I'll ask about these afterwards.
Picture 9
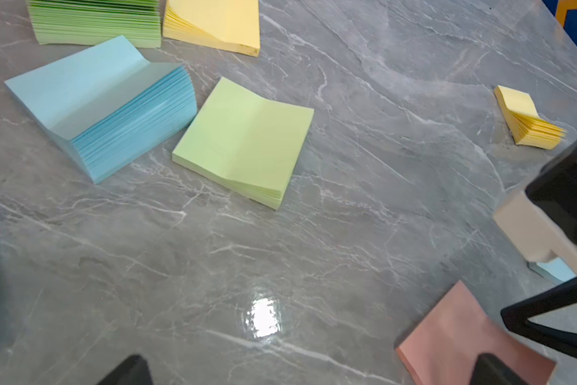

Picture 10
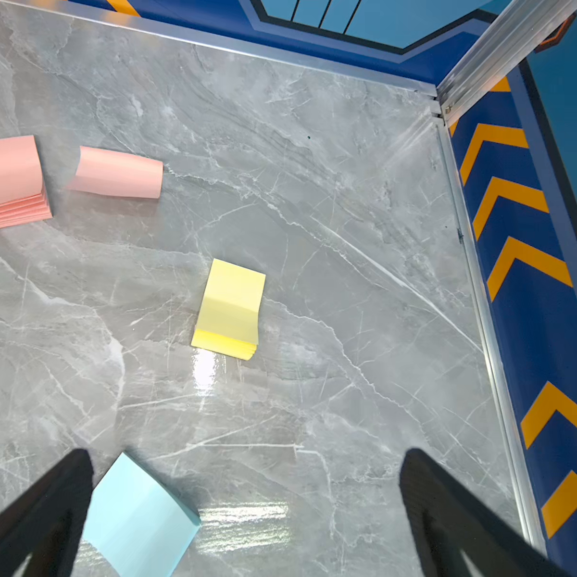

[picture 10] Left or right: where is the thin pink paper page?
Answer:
left
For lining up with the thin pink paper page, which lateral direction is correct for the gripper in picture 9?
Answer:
right
